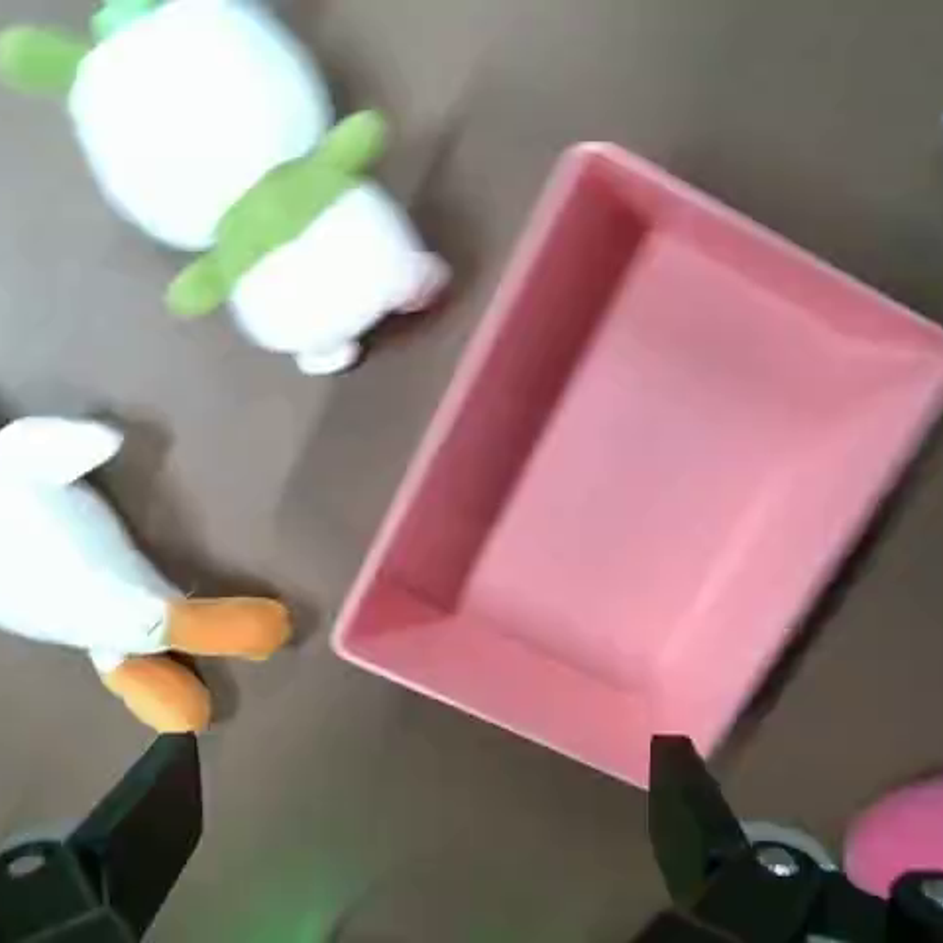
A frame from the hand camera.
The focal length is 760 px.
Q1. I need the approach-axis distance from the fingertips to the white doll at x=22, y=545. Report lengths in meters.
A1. roughly 0.310 m

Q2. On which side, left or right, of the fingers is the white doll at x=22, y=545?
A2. left

